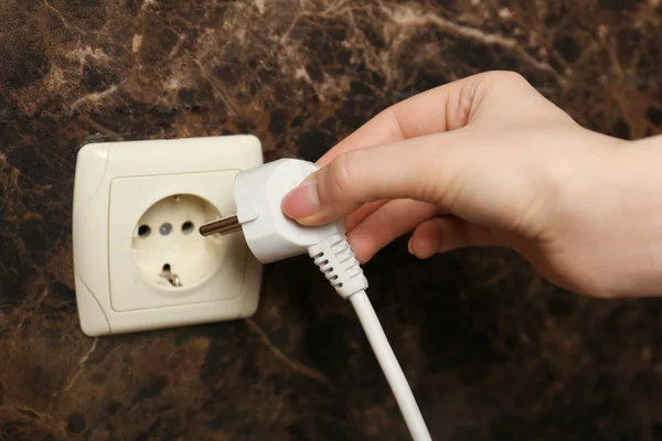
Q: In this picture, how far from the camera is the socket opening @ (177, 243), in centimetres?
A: ~40.9 cm.
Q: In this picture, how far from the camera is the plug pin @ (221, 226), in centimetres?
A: ~38.0 cm.
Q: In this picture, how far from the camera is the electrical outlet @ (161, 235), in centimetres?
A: ~40.7 cm.
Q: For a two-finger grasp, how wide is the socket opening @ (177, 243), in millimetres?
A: ~41 mm.
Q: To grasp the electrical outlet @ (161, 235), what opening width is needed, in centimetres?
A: ~8.1 cm.
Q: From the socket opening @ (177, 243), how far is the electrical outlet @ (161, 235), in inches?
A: ~0.3 in.
